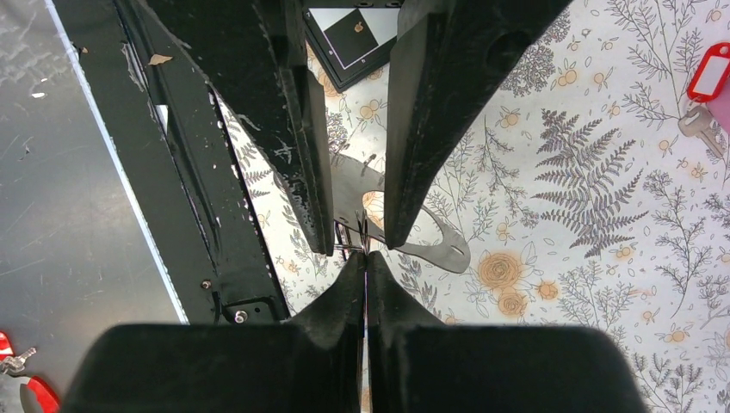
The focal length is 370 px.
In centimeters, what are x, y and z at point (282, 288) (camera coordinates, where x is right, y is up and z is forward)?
(-9.6, -8.7, 41.7)

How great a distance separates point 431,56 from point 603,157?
346 mm

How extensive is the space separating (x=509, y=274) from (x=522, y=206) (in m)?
0.073

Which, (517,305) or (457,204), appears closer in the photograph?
(457,204)

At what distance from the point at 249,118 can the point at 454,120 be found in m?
0.044

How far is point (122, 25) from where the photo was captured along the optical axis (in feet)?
1.141

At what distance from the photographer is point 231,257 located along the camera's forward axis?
0.408m

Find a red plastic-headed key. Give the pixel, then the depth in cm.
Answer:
(708,76), 31.4 cm

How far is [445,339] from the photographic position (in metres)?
0.032

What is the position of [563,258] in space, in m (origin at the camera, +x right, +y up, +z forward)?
(0.198, -0.049, 0.377)

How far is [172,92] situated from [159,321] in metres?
0.268

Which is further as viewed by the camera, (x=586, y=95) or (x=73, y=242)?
(x=73, y=242)

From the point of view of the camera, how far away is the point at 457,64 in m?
0.069

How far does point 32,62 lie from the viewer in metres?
0.367

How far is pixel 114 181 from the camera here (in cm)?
39.6

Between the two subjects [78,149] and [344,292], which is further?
[78,149]

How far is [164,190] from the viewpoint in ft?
1.288

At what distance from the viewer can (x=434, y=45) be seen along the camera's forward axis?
0.067 m
